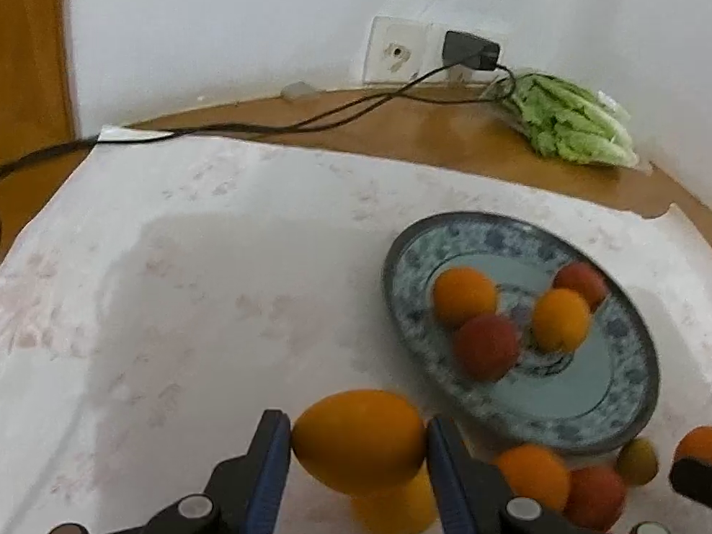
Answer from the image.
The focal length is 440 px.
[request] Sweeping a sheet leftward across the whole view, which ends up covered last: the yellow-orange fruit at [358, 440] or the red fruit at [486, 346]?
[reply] The yellow-orange fruit
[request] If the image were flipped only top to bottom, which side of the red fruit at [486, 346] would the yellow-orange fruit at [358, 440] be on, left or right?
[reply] Left
